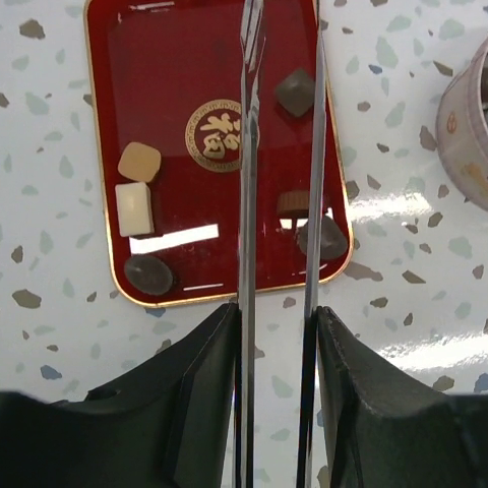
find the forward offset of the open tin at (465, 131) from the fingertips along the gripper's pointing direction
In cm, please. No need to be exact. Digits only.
15

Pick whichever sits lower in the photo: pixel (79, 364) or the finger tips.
pixel (79, 364)

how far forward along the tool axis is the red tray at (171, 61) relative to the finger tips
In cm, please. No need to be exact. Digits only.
22

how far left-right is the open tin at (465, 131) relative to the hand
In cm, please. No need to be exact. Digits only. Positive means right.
12

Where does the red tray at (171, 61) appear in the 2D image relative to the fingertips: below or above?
above

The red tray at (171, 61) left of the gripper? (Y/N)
Y

